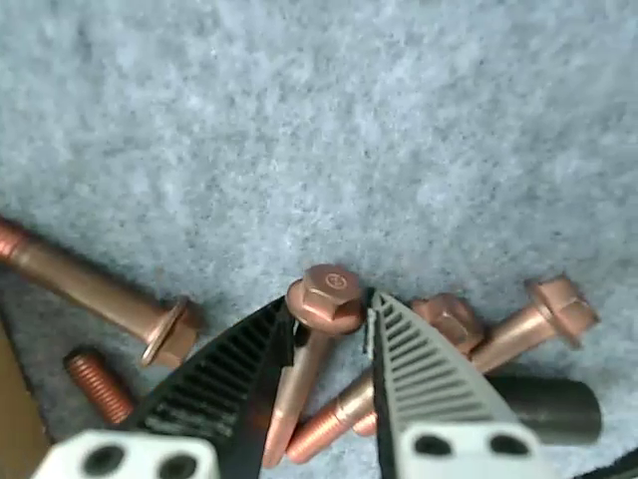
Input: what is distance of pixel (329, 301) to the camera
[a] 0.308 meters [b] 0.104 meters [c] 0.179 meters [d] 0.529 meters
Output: [b]
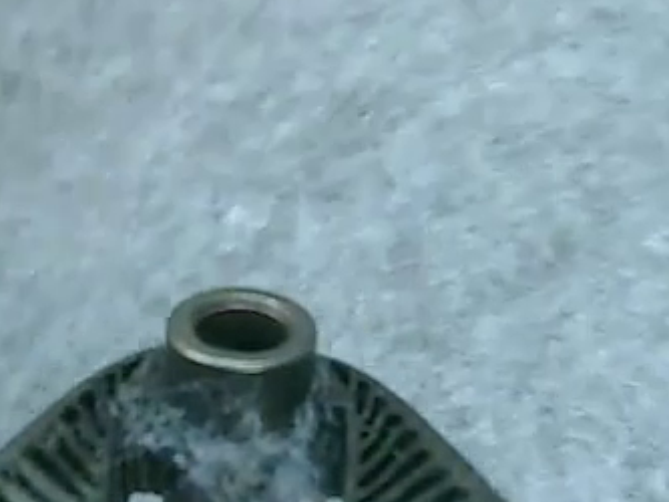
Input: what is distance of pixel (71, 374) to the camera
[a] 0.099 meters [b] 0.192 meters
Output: [b]
